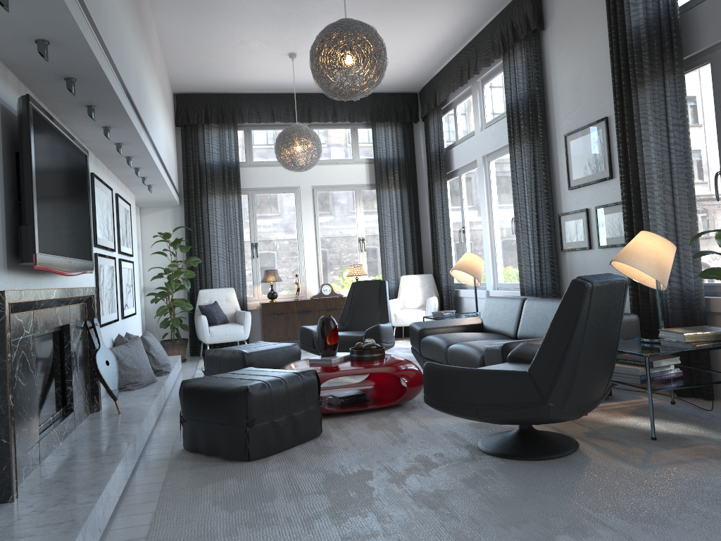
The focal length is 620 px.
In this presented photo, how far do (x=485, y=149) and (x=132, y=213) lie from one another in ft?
12.4

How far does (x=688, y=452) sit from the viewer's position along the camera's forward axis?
9.06ft

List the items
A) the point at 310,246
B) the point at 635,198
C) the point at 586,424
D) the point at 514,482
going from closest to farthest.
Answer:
the point at 514,482 → the point at 586,424 → the point at 635,198 → the point at 310,246

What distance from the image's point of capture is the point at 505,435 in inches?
119

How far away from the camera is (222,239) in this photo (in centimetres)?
783

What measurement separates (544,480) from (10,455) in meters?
2.04

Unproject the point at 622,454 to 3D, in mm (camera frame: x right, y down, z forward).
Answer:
(1179, 937, 2803)

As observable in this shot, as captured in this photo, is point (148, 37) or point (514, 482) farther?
point (148, 37)

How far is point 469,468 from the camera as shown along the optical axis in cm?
273

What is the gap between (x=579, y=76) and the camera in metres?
4.97

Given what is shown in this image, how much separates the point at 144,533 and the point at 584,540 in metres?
1.53

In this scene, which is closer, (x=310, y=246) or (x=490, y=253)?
(x=490, y=253)

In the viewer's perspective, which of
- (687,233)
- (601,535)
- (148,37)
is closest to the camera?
(601,535)

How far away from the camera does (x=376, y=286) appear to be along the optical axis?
238 inches

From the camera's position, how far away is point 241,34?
242 inches

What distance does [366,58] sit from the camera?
4.24m

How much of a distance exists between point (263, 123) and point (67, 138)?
5.07 m

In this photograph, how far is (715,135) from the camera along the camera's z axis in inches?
147

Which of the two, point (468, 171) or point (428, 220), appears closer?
point (468, 171)

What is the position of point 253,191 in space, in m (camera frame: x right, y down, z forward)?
(-1.38, -0.69, 8.09)

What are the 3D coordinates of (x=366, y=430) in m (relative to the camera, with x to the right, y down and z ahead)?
(0.03, 1.04, 3.52)

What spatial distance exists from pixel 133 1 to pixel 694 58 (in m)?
3.61

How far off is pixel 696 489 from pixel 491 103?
16.4ft
